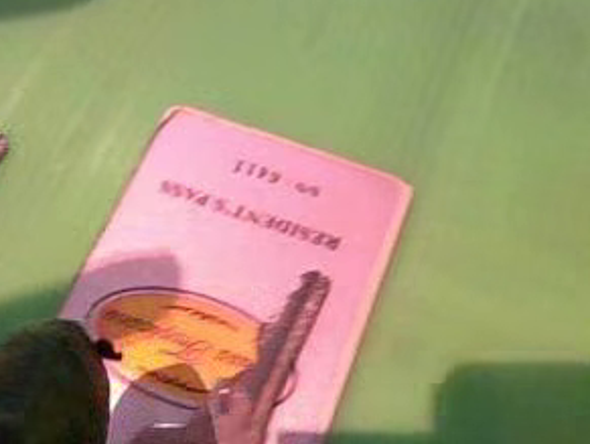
Q1. Which lies at the greater depth: the spot at <351, 124> or the spot at <295, 420>? Answer in a sentence.
A1. For the spot at <351, 124> versus the spot at <295, 420>, the deeper object is the spot at <351, 124>.

Q2. Say how far the spot at <295, 420> is from the spot at <88, 15>. (Unit: meters) Answer in a sentence.
A2. Taking depth into account, the spot at <295, 420> and the spot at <88, 15> are 0.104 m apart.

Q3. Which one is more distant from the lens: the spot at <337, 124> or the spot at <453, 343>? Answer in a sentence.
A3. Looking at the spot at <337, 124> and the spot at <453, 343>, the one further back is the spot at <337, 124>.

Q4. Okay, the spot at <374, 74> versus the spot at <7, 440>: which one's closer to the camera? Answer in a sentence.
A4. Comparing the spot at <374, 74> with the spot at <7, 440>, the nearer to the camera is the spot at <7, 440>.

Q5. What distance separates the spot at <88, 15> from the camera in meters? Answer in a sentence.
A5. The spot at <88, 15> lies at roughly 0.184 m from the camera.

Q6. how far the spot at <351, 124> from the spot at <453, 343>
(Unit: meters) Answer in a sentence.
A6. A string stretched from the spot at <351, 124> to the spot at <453, 343> would measure 0.051 m.

